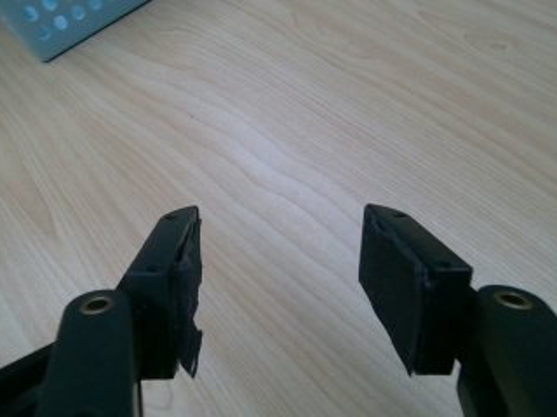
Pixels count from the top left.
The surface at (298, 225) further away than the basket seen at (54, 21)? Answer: No.
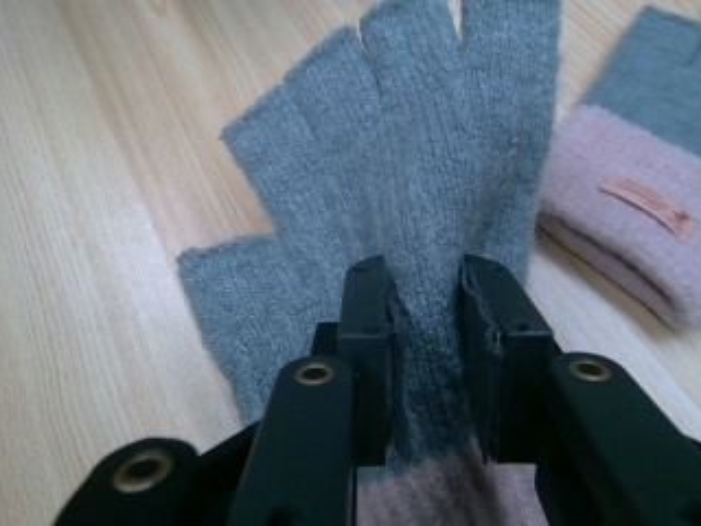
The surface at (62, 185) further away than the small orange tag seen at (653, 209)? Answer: Yes.
